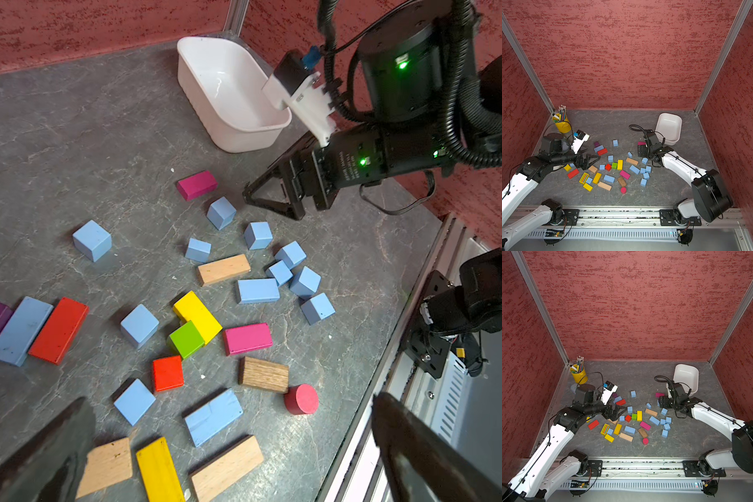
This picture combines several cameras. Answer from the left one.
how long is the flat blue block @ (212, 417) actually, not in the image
My estimate is 2.4 in.
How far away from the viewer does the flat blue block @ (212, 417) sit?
Close to 11.9 in.
